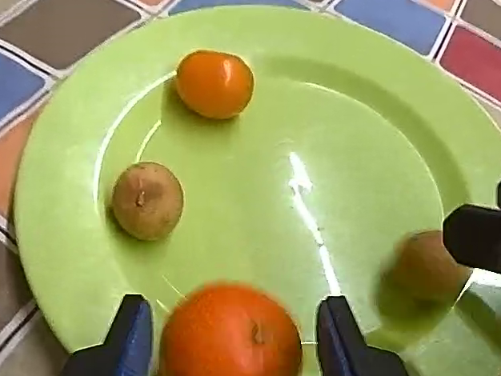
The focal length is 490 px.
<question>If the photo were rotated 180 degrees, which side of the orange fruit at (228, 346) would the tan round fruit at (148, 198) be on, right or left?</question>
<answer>right</answer>
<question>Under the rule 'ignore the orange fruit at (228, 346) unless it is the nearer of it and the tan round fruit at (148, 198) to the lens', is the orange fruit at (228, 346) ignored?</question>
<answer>no</answer>
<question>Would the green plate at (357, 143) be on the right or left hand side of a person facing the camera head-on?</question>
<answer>left</answer>
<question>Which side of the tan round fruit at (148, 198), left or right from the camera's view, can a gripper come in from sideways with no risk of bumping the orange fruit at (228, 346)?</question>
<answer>left</answer>
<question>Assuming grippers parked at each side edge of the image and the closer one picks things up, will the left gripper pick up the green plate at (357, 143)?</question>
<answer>no</answer>
